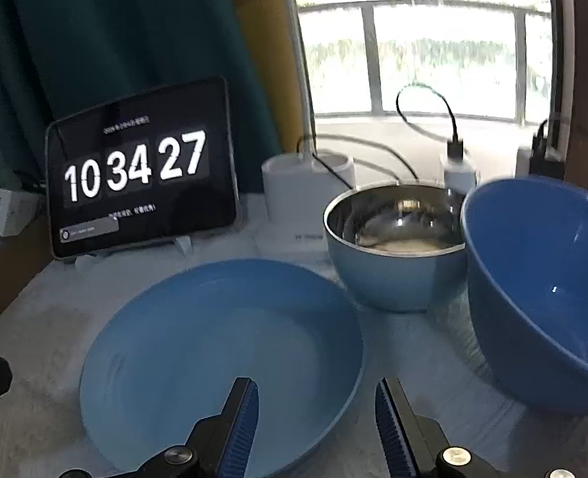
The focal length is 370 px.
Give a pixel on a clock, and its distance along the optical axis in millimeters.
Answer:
[141, 170], 382 millimeters

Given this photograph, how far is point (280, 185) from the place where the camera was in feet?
1.15

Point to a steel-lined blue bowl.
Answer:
(396,247)

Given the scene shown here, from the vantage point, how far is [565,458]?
132mm

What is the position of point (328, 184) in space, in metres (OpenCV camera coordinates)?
(0.031, -0.051, 0.338)

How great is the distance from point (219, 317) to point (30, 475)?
0.646ft

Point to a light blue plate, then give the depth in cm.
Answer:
(221, 363), 23.9 cm

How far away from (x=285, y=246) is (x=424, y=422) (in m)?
0.27

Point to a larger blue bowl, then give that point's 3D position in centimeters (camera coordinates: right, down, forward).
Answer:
(582, 301), at (20.4, 3.6, 19.6)

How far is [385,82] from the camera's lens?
1.74m

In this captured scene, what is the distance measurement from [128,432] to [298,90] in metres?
0.35

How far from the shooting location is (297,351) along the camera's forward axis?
0.24 m

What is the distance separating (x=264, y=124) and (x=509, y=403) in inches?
13.74

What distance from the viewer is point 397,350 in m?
0.23

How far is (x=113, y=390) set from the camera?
0.705 ft

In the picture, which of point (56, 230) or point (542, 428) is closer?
point (542, 428)

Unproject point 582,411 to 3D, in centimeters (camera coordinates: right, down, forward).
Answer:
(13.3, 7.4, 11.3)

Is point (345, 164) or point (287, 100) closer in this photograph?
point (345, 164)

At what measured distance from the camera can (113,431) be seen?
181 mm

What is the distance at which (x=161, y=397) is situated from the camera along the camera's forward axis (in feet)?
0.72

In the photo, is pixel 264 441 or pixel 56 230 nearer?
pixel 264 441
